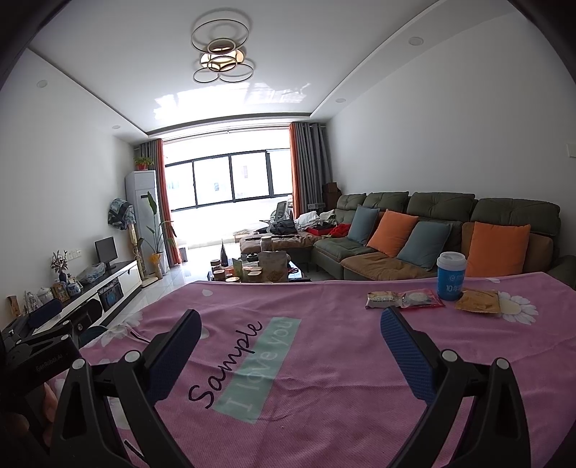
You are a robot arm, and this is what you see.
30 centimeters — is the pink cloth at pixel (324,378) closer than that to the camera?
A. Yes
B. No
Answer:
A
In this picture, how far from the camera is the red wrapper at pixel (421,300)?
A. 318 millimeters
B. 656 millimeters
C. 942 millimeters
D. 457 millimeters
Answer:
A
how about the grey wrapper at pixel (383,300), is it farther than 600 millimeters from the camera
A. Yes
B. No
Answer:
B
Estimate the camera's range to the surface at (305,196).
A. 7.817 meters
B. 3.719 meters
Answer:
B
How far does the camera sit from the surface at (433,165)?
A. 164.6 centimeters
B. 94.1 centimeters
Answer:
A
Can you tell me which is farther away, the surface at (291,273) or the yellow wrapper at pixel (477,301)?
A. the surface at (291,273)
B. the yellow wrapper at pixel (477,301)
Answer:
A
